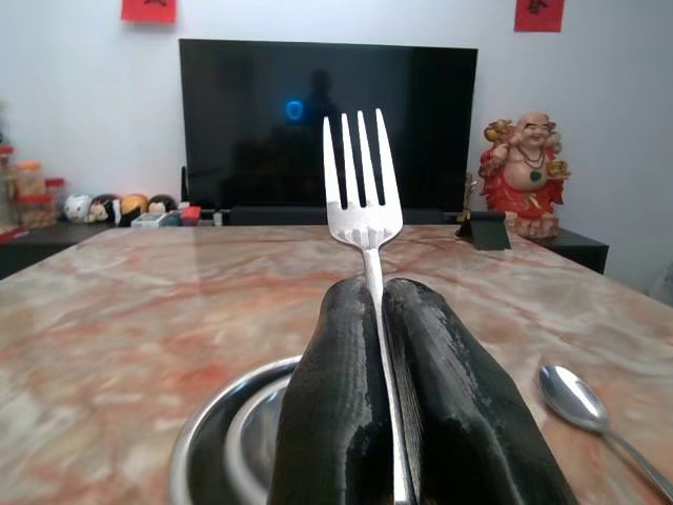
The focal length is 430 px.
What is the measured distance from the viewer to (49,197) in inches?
61.15

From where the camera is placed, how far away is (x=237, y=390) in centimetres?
26.2

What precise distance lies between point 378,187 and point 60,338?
16.55 inches

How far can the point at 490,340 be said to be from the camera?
42.8 cm

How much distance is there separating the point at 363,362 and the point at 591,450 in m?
0.290

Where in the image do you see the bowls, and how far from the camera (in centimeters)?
(226, 441), 22.4 centimeters

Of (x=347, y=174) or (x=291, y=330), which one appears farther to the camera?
(x=291, y=330)

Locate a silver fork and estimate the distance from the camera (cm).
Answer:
[365, 222], 12.9 cm

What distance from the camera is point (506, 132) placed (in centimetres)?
151.4

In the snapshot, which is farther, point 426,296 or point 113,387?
point 113,387

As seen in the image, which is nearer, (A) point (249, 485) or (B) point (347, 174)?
(B) point (347, 174)

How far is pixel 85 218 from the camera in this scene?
1.618 metres

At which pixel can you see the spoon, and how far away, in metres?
(585, 405), 0.298 metres

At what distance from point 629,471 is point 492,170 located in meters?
1.389

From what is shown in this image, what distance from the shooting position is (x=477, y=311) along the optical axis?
1.619 feet

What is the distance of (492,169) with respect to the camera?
1524 mm

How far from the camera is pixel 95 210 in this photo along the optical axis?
1.620 meters

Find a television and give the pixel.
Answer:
[252,137]

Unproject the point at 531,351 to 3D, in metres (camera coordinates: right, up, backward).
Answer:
(0.187, -0.098, -0.406)

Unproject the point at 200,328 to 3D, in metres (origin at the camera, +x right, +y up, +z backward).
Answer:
(-0.141, -0.083, -0.447)

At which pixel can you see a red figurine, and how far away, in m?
[522,173], 1.487 m

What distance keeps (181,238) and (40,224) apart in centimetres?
103.5
